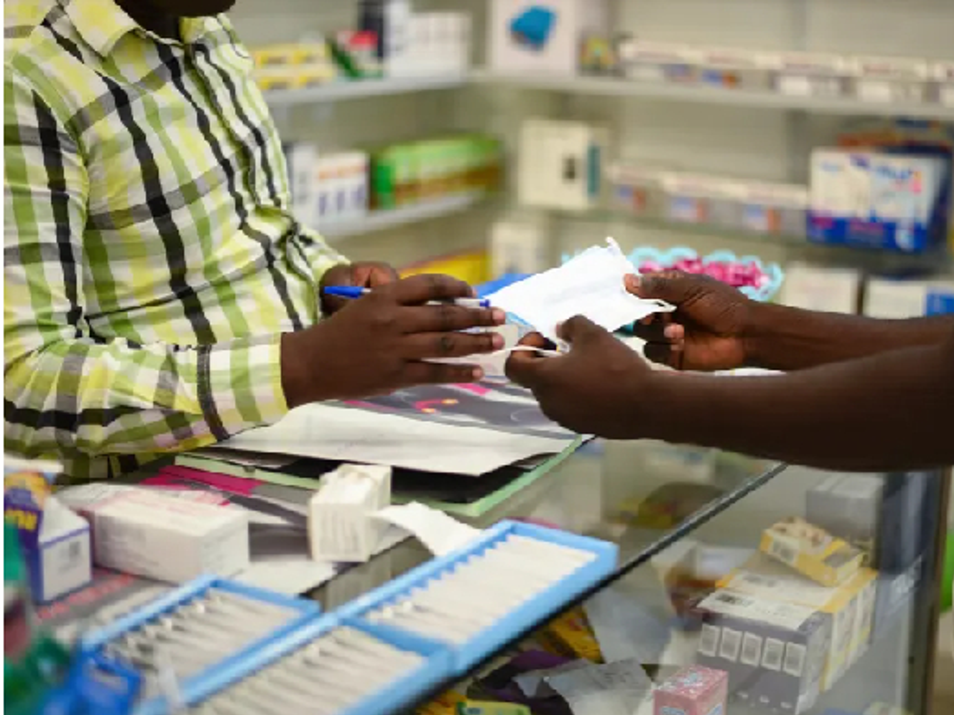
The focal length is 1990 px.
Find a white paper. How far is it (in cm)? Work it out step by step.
Position in the image: (394, 442)
Endpoints: (223, 442), (562, 449)
Span in the image = √((562 - 223)² + (449 - 442)²) = 339 px
Physical span ≈ 26.1 cm
Depth = focal length · physical span / span in the image = 1990 · 26.1 / 339 = 153.2 cm
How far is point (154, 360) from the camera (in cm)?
151.0
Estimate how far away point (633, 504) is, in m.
1.47
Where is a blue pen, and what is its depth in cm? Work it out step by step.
Position in the image: (365, 290)
Endpoints: (323, 289), (489, 305)
Span in the image = √((489 - 323)² + (305 - 289)²) = 167 px
Physical span ≈ 13.7 cm
Depth = focal length · physical span / span in the image = 1990 · 13.7 / 167 = 163.3 cm
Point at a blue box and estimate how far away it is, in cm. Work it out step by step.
Position in the image: (515, 617)
Endpoints: (340, 617), (613, 562)
Span in the image = √((613 - 340)² + (617 - 562)²) = 278 px
Physical span ≈ 17.8 cm
Depth = focal length · physical span / span in the image = 1990 · 17.8 / 278 = 127.4 cm
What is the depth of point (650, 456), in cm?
157.3
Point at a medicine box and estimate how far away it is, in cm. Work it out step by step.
Position in the image: (166, 537)
Endpoints: (92, 528), (247, 546)
Span in the image = √((247 - 92)² + (546 - 528)²) = 156 px
Physical span ≈ 10.2 cm
Depth = focal length · physical span / span in the image = 1990 · 10.2 / 156 = 130.1 cm
